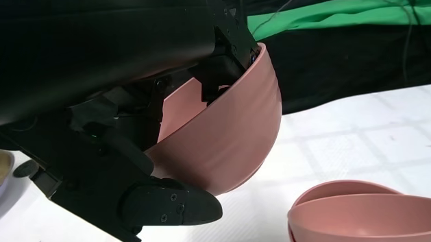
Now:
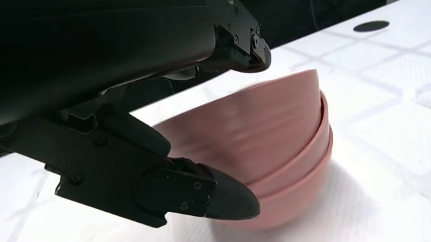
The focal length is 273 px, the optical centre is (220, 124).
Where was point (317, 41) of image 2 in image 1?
[412, 98]
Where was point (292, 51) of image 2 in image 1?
[383, 102]
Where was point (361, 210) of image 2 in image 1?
out of view
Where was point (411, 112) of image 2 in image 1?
out of view
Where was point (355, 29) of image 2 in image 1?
out of view
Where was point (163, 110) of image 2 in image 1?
hidden
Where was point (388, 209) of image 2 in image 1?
out of view
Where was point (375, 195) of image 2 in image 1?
out of view
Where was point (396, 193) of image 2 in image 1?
out of view
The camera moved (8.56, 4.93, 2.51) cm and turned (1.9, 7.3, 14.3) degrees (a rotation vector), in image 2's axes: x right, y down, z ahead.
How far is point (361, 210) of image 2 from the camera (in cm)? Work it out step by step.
Same point in image 1: out of view, so can't triangulate
Depth ~ 19.5 cm
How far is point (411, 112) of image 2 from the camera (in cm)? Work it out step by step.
Same point in image 1: out of view, so can't triangulate
Depth ~ 26.9 cm
